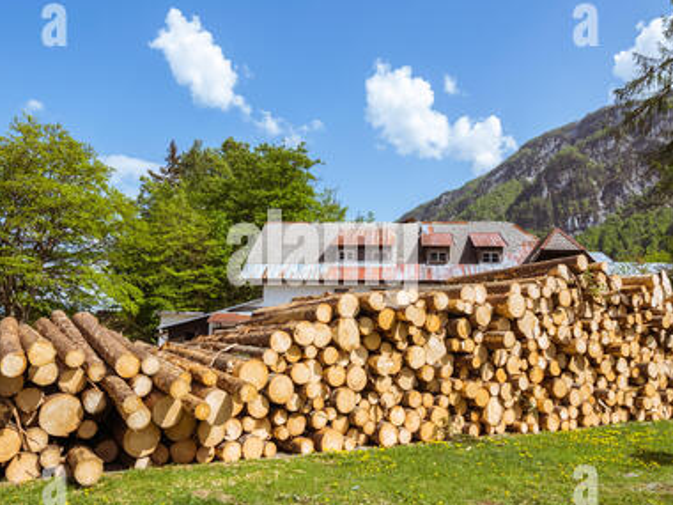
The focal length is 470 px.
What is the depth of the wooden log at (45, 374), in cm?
577.3
